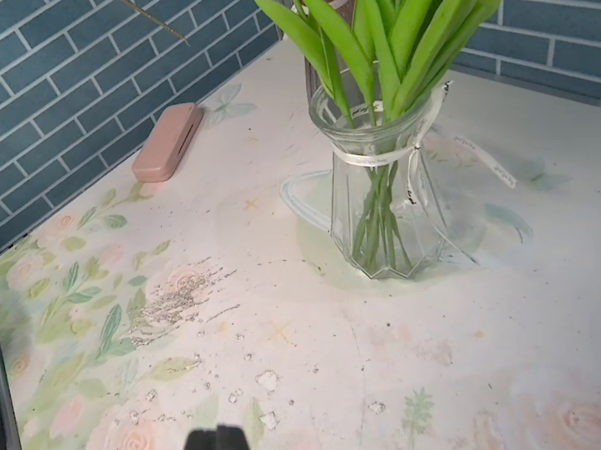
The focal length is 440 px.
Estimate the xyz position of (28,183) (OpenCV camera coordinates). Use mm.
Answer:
(-485, -67, 697)

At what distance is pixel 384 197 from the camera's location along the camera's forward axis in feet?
1.320

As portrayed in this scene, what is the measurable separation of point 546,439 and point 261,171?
407 mm

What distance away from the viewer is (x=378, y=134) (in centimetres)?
35.4

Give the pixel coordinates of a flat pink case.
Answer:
(168, 142)

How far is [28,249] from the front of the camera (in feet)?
2.118

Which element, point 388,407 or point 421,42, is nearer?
point 421,42

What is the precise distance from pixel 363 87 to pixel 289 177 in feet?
0.803

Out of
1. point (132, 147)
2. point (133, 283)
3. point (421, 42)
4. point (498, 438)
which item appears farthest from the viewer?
point (132, 147)

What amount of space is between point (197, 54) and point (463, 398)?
0.672 m

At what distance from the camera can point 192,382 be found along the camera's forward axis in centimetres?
45.0

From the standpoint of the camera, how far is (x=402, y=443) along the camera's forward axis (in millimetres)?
387

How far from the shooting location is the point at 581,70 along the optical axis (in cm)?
57.3

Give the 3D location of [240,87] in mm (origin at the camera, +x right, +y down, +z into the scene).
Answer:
(-113, -236, 786)

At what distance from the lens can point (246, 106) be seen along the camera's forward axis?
2.450ft

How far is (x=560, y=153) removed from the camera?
535mm

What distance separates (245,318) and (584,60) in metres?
0.468

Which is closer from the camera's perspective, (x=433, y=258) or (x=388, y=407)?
(x=388, y=407)

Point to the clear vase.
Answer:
(382,203)
